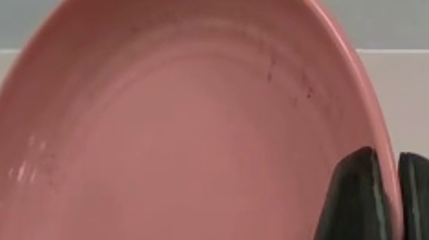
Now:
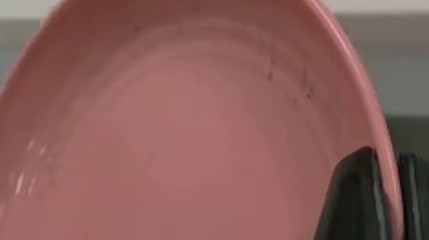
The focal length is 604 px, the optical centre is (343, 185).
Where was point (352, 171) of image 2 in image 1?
on the gripper
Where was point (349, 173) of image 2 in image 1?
on the gripper
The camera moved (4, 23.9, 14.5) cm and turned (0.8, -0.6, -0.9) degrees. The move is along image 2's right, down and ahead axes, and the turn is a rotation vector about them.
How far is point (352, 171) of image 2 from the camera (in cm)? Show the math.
In image 1: it moves with the camera, so can't triangulate
Depth by eye ≈ 11.7 cm
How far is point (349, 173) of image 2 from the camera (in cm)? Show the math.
In image 1: it moves with the camera, so can't triangulate
Depth by eye ≈ 11.7 cm
